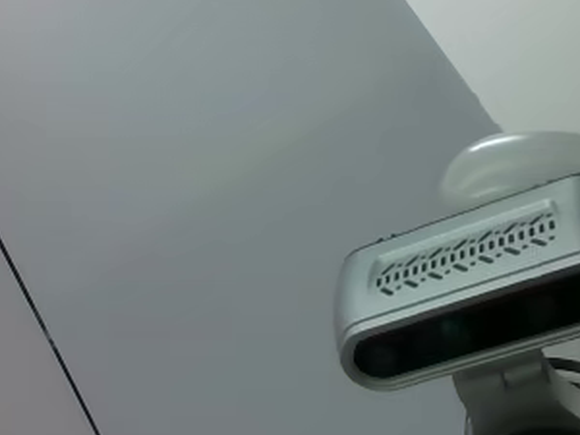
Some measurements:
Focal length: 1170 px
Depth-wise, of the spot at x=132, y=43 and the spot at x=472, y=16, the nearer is the spot at x=132, y=43.
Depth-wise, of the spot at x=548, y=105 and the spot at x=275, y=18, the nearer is the spot at x=275, y=18.
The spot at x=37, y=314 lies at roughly 101.1 cm from the camera.
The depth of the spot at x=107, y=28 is 102.9 cm.
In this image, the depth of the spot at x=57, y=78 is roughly 103.6 cm.
